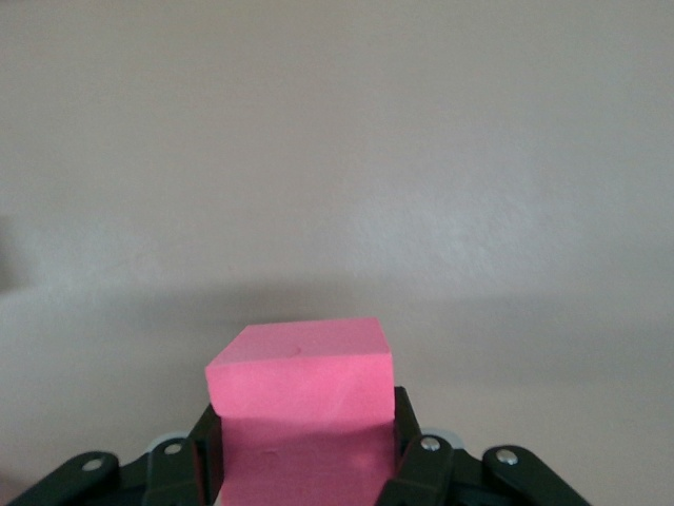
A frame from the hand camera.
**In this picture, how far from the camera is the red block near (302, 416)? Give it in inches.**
4.9 inches.

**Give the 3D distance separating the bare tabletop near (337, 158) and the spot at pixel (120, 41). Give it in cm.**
20.6 centimeters.

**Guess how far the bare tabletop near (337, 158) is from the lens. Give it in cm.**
32.1 centimeters.

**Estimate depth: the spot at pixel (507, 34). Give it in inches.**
12.5 inches.

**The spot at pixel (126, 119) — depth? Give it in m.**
0.332 meters.

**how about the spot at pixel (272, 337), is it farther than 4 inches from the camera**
Yep.

